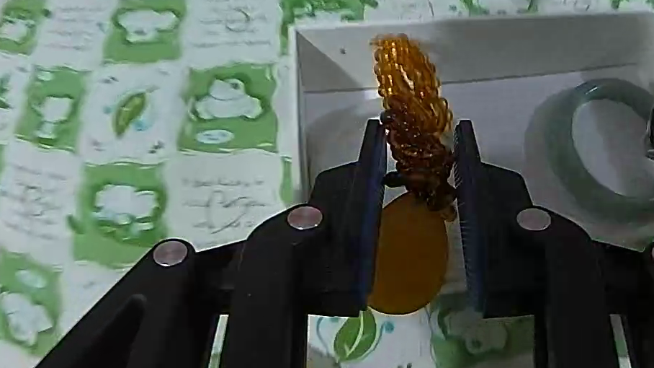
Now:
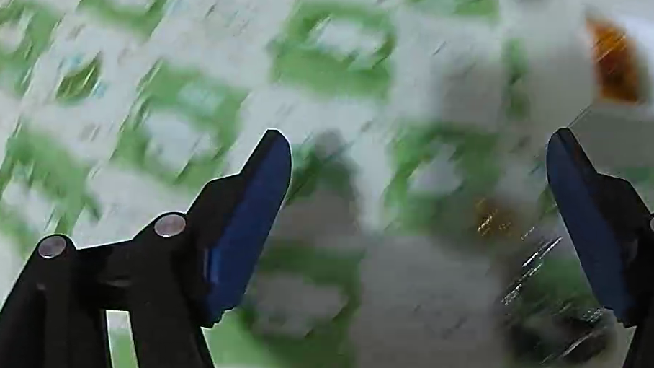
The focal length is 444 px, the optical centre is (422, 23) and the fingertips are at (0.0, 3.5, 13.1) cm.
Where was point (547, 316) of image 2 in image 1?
out of view
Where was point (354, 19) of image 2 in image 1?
[127, 183]
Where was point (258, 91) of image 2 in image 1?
[68, 267]
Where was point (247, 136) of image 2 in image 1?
[68, 307]
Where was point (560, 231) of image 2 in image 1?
out of view
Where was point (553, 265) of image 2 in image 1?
out of view
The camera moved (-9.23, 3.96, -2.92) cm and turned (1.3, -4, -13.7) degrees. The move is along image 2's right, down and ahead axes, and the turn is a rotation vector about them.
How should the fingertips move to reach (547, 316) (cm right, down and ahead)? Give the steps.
Match in image 1: out of view, so can't triangulate
Depth: about 12.3 cm
Right of the camera: about 4.3 cm
Down from the camera: about 10.0 cm
From the fingertips = (right, down, depth) - fingertips = (4.3, 10.0, 12.3) - (0.0, 3.5, 13.1) = (4.3, 6.5, -0.8) cm
Is that point where the fingertips would close? no
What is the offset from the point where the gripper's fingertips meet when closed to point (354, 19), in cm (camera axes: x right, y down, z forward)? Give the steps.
Match in image 1: (127, 183)
Lens distortion: too large to triangulate
Depth: about 18.0 cm
Right of the camera = (x - centre x) * depth / focal length = (354 - 422) * 18.0 / 444 = -2.8 cm
Down from the camera = (y - centre y) * depth / focal length = (19 - 23) * 18.0 / 444 = -0.2 cm
From the fingertips = (right, down, depth) - fingertips = (-2.8, -0.2, 18.0) - (0.0, 3.5, 13.1) = (-2.8, -3.7, 4.9) cm
Is that point where the fingertips would close? no
